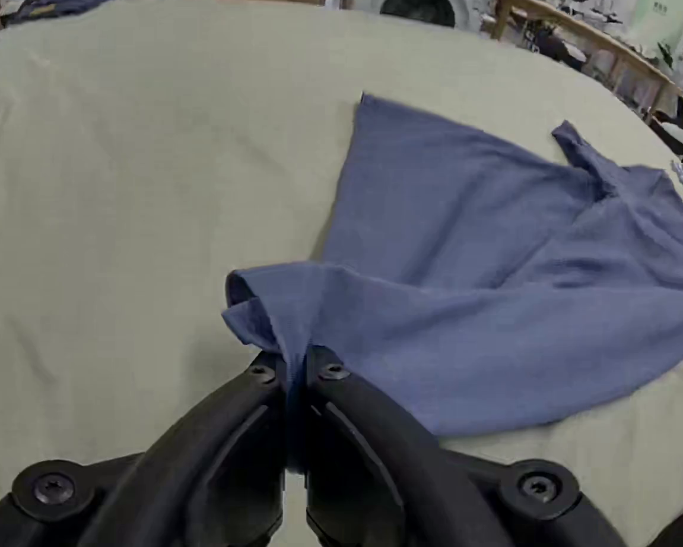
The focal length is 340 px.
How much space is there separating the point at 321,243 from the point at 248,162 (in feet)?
0.329

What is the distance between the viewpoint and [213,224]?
0.217 meters

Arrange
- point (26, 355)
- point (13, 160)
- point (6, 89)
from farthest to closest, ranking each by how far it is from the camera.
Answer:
1. point (6, 89)
2. point (13, 160)
3. point (26, 355)

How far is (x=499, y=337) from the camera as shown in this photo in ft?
0.608

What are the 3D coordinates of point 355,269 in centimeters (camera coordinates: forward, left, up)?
(22.1, -0.9, 0.3)

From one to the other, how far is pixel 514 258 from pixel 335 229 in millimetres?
152

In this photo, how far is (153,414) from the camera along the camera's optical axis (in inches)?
5.72

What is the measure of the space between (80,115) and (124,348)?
271 mm

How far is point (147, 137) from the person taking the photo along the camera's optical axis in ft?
0.828

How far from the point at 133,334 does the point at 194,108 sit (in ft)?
0.801

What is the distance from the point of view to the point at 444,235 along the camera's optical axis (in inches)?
10.09

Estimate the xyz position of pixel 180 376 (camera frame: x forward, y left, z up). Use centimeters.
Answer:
(16.0, 8.1, -5.7)

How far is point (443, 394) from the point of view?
0.164m

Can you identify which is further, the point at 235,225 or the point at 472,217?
the point at 472,217

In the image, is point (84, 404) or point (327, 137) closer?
point (84, 404)

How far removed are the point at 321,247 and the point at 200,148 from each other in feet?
0.472

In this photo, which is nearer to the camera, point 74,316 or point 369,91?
point 74,316

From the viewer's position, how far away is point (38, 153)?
0.210m

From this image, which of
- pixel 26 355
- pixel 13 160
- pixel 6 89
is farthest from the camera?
pixel 6 89

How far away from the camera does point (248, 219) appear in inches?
8.93

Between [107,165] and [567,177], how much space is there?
0.479 metres

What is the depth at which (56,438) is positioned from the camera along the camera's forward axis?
0.121 m

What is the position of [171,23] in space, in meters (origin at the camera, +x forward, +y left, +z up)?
(0.461, 0.318, 0.470)
